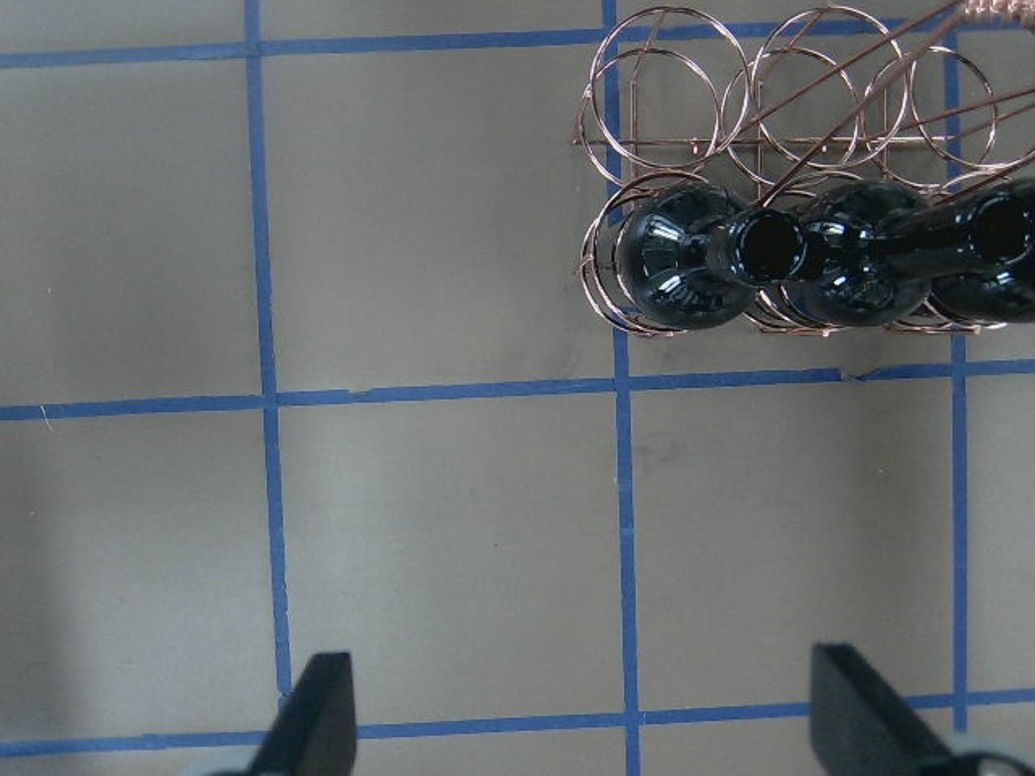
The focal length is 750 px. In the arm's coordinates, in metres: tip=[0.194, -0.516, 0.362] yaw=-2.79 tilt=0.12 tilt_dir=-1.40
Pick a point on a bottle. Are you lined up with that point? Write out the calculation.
Bottle: at (696, 251)
Where the gripper would land: (529, 476)
Error right in the picture ~ 0.071 m
Error up in the picture ~ 0.118 m
Picture right, in the arm's axes = (cos(yaw), sin(yaw)) = (cos(-2.79), sin(-2.79)) = (-0.939, -0.344)
Picture up, in the arm's axes = (-sin(yaw), cos(yaw)) = (0.344, -0.939)
Move = error right * picture right + error up * picture up = 0.071 * (-0.939, -0.344) + 0.118 * (0.344, -0.939) = (-0.026, -0.135) m
Goal = tip + move = (0.194, -0.516) + (-0.026, -0.135) = (0.168, -0.651) m
Distance to move = sqrt((-0.026)**2 + (-0.135)**2) = 0.137 m
Lined up (within 0.02 m)? 0.137 >= 0.02, so no
